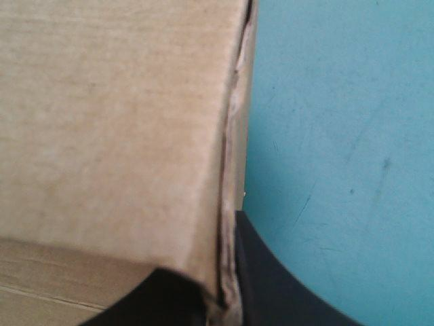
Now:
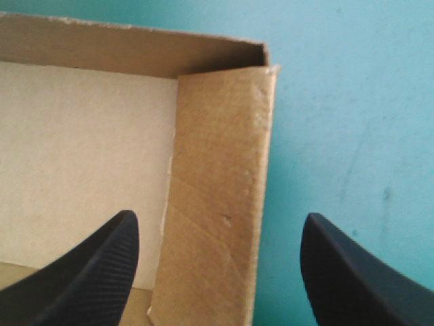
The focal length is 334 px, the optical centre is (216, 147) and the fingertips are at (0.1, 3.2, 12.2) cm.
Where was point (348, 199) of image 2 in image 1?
[352, 162]
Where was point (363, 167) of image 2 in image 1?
[371, 137]
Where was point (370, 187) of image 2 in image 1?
[373, 155]
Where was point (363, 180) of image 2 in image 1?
[368, 149]
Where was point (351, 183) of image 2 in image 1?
[357, 149]
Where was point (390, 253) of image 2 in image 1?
[378, 214]
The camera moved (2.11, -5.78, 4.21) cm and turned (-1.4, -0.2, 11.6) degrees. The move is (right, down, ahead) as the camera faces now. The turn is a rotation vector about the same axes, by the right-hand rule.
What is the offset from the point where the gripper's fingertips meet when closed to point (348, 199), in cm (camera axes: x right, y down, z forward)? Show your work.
Same point in image 1: (352, 162)
Lens distortion: small
Without the rotation = (352, 162) rotated by (1.4, 0.2, -11.6) degrees = (353, 126)
Parallax in y = 126 - 199 = -73 px
Pixels from centre = 126 - 147 = -21 px
Depth = (focal length * move down - pixels from centre * move ahead) / parallax = (334 * (-5.78) - (-21) * 4.21) / (-73) = (-1930.52 - (-88.41)) / (-73) = -1842.11 / (-73) = 25.2 cm
Right of the camera = (x - centre x) * depth / focal length = (348 - 216) * 25.2 / 334 = 10.0 cm
Down from the camera = (y - centre y) * depth / focal length = (199 - 147) * 25.2 / 334 = 3.9 cm
Offset = (right, down, depth) - fingertips = (10.0, 3.9, 25.2) - (0.1, 3.2, 12.2) = (9.9, 0.7, 13.0) cm
Between the fingers? no
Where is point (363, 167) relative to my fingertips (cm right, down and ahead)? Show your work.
Same point in image 1: (371, 137)
Lens distortion: small
Without the rotation = (371, 137) rotated by (1.4, 0.2, -11.6) degrees = (367, 98)
Parallax in y = 98 - 167 = -69 px
Pixels from centre = 98 - 147 = -49 px
Depth = (focal length * move down - pixels from centre * move ahead) / parallax = (334 * (-5.78) - (-49) * 4.21) / (-69) = (-1930.52 - (-206.29)) / (-69) = -1724.23 / (-69) = 25.0 cm
Right of the camera = (x - centre x) * depth / focal length = (363 - 216) * 25.0 / 334 = 11.0 cm
Down from the camera = (y - centre y) * depth / focal length = (167 - 147) * 25.0 / 334 = 1.5 cm
Offset = (right, down, depth) - fingertips = (11.0, 1.5, 25.0) - (0.1, 3.2, 12.2) = (10.9, -1.7, 12.8) cm
Between the fingers? no
